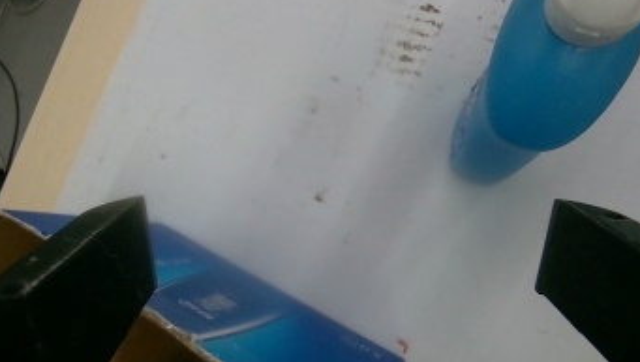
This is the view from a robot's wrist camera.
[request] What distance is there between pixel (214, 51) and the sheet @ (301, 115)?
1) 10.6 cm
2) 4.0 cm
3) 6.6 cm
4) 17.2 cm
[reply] 1
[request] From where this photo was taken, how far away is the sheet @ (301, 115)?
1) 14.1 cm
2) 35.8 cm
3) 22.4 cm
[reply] 2
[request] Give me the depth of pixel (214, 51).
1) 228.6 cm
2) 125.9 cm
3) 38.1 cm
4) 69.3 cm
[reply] 3
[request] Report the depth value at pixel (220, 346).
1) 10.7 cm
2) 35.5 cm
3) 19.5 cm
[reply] 3
